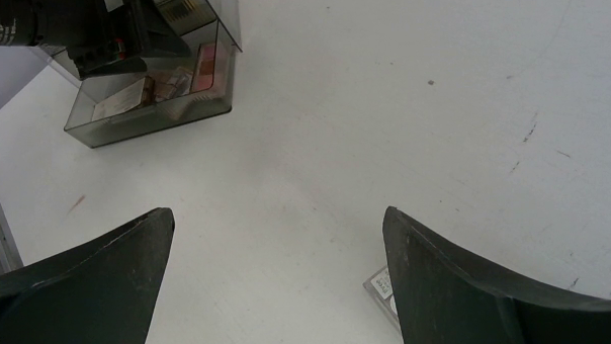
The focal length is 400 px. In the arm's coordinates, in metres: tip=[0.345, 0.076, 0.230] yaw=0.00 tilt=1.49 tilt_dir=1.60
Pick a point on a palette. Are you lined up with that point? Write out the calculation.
Palette: pixel (380, 284)
Going straight down, the gripper lands at: (381, 337)
Gap right in the image ~ 0.004 m
Gap up in the image ~ 0.041 m
Image right, in the arm's axes = (cos(yaw), sin(yaw)) = (cos(0.00), sin(0.00)) = (1.000, 0.000)
Image up, in the arm's axes = (-sin(yaw), cos(yaw)) = (0.000, 1.000)
Move = gap right * image right + gap up * image up = 0.004 * (1.000, 0.000) + 0.041 * (0.000, 1.000) = (0.004, 0.041) m
Goal = tip + move = (0.345, 0.076) + (0.004, 0.041) = (0.349, 0.117) m
Length of the move = sqrt(0.004**2 + 0.041**2) = 0.041 m
Lined up (within 0.02 m)? 0.041 >= 0.02, so no
